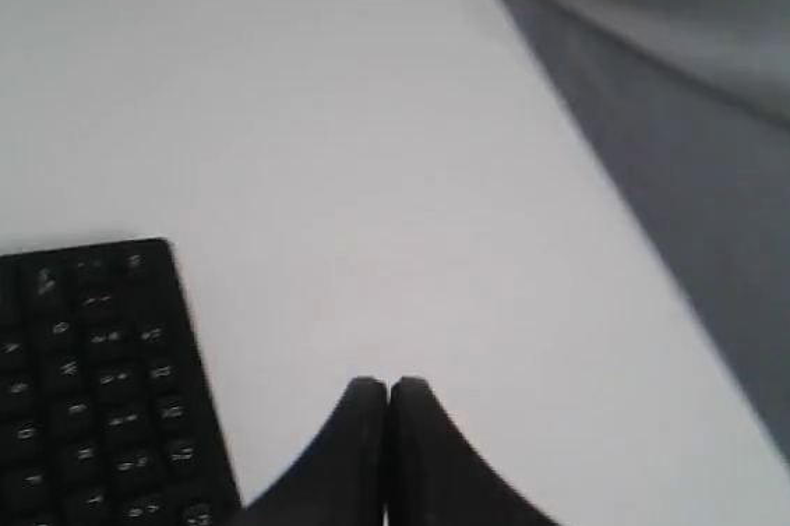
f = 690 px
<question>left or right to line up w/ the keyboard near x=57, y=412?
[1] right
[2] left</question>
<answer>2</answer>
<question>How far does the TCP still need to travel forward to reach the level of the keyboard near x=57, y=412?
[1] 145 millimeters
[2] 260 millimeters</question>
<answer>1</answer>
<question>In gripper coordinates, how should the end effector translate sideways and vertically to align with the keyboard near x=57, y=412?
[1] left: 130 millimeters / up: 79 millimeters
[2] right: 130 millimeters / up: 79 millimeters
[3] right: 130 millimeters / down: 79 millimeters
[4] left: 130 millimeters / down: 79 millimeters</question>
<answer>4</answer>
